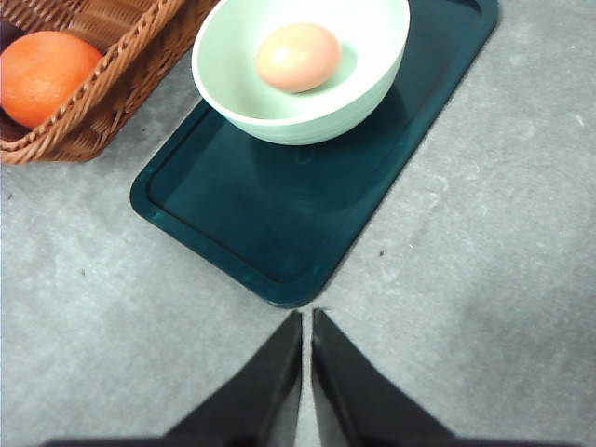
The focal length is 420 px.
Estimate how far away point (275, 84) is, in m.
0.285
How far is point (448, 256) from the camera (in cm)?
24.1
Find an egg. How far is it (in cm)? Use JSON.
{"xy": [299, 56], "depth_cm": 27.2}
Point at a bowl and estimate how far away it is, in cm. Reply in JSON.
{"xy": [369, 28], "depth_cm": 27.8}
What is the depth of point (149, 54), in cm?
31.8
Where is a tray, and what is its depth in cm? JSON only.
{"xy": [274, 213], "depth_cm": 27.3}
